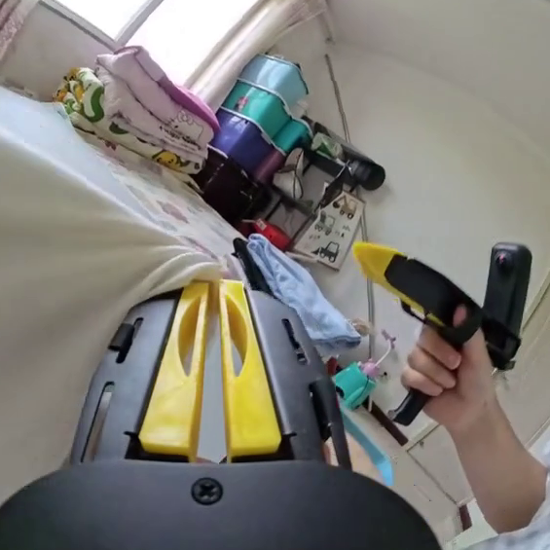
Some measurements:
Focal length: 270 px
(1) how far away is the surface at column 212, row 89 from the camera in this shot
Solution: 218.5 cm
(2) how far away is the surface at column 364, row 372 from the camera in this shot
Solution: 219.0 cm
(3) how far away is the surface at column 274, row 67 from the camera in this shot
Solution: 217.6 cm
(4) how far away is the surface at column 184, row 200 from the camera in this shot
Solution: 141.7 cm
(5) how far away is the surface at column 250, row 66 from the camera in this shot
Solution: 226.4 cm
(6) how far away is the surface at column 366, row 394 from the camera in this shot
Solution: 214.0 cm
